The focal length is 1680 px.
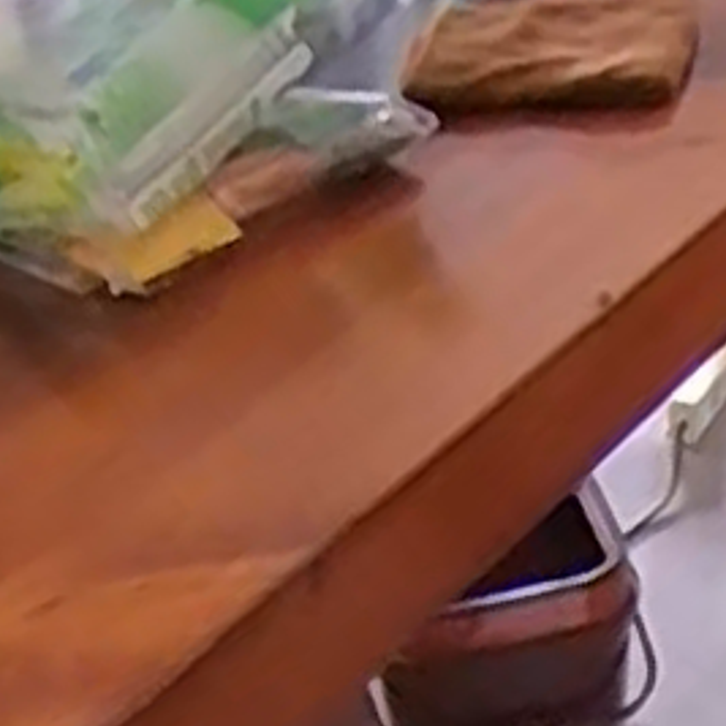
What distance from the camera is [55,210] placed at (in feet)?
2.212

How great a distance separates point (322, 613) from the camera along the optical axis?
1.742ft

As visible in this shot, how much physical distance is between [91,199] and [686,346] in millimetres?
241

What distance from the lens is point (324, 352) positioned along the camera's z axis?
639 millimetres

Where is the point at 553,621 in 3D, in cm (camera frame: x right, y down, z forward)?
(13.2, 17.9, 115.1)

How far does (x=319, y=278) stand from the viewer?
28.19 inches

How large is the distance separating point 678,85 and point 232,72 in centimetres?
21.5

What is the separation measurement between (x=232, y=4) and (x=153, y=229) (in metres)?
0.102

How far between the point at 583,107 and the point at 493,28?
9.2 centimetres

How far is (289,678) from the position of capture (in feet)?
1.719

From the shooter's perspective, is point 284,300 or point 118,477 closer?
point 118,477

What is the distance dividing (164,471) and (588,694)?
27.79 inches

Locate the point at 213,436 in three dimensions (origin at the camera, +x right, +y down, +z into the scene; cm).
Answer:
(-5.2, 2.6, 59.0)

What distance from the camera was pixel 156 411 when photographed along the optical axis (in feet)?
1.999

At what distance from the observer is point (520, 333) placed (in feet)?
2.060

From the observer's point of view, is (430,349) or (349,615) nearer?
(349,615)

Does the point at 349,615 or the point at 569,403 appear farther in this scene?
the point at 569,403

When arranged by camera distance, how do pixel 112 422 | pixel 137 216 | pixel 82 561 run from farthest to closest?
1. pixel 137 216
2. pixel 112 422
3. pixel 82 561

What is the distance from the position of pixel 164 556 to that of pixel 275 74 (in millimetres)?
253

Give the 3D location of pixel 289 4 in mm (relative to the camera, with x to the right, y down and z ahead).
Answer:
(-31, -151, 734)

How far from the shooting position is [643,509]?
5.433ft

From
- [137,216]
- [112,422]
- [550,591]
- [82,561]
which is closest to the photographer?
[82,561]

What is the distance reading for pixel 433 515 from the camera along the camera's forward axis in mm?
564
